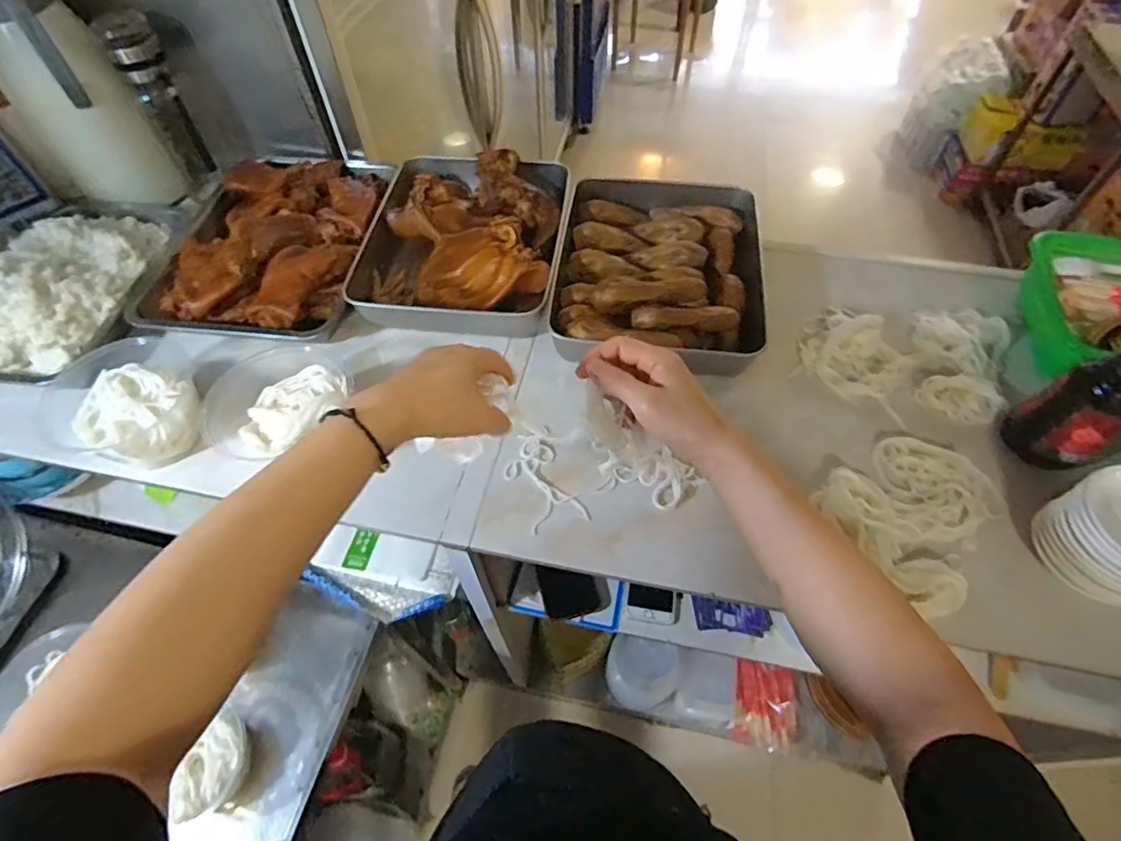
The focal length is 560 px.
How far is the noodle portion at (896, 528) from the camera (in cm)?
54.4
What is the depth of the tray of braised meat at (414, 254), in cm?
74.7
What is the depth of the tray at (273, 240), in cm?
74.7
